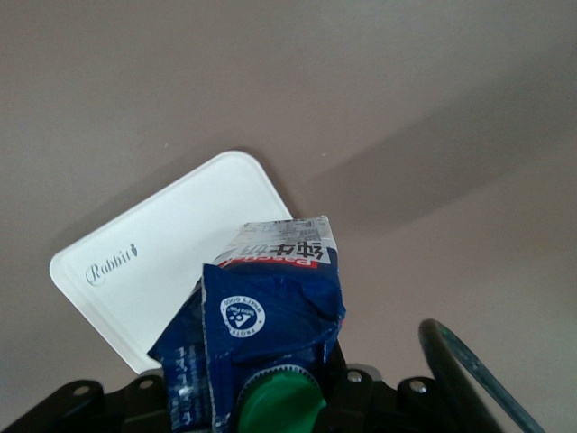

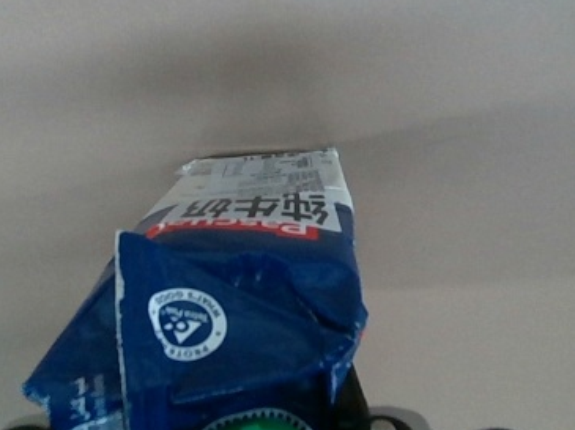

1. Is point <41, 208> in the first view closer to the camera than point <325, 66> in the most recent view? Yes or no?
No
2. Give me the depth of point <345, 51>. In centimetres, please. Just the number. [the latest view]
27.7
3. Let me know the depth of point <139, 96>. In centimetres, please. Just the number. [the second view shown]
29.1
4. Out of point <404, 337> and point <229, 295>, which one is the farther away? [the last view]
point <404, 337>
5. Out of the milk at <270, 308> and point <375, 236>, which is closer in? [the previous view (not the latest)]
milk at <270, 308>
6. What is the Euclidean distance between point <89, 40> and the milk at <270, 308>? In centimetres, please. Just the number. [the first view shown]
35.9
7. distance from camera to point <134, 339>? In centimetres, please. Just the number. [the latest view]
12.5
